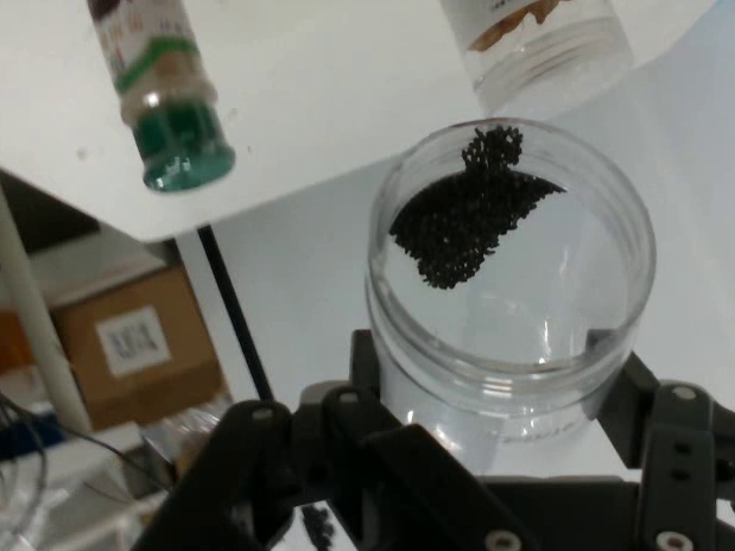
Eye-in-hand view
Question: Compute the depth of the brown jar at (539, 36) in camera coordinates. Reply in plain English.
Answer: The brown jar at (539, 36) lies at roughly 10.8 in from the camera.

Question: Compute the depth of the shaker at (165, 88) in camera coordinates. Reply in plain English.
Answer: The shaker at (165, 88) lies at roughly 10.7 in from the camera.

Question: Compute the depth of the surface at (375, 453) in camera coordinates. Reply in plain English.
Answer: The surface at (375, 453) lies at roughly 4.5 in from the camera.

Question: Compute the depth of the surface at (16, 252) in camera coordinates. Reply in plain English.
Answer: The surface at (16, 252) lies at roughly 40.8 in from the camera.

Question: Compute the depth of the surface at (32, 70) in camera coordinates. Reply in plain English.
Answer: The surface at (32, 70) lies at roughly 14.3 in from the camera.

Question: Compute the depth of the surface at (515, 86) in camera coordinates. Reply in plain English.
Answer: The surface at (515, 86) lies at roughly 11.0 in from the camera.

